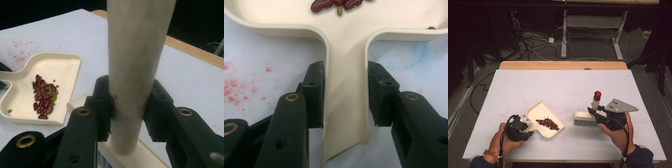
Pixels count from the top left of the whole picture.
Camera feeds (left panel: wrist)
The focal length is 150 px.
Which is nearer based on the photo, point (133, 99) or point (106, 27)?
point (133, 99)

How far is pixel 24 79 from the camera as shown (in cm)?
30.7

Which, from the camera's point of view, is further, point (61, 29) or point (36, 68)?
point (61, 29)

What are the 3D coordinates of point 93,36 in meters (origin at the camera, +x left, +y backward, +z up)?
(0.055, -0.454, 0.143)

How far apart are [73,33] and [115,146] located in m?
0.417

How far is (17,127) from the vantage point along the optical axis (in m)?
0.231

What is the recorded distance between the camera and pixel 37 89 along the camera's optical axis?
0.290 metres

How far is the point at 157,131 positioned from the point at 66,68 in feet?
0.965

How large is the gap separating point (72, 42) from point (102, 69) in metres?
0.146

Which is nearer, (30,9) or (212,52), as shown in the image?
(30,9)

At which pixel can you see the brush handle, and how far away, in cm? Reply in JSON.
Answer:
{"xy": [136, 70], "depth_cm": 6.6}

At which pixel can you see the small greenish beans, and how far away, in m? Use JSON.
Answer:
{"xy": [53, 94], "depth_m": 0.283}

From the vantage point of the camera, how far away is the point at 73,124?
6.4 cm

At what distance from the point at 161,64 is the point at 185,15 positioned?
164.7 cm

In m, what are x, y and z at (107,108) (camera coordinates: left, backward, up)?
(0.002, -0.077, -0.013)

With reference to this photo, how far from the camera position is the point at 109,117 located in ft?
0.278

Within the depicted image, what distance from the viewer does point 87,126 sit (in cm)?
6.2

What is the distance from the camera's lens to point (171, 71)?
34.9cm

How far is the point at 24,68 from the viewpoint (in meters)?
0.306
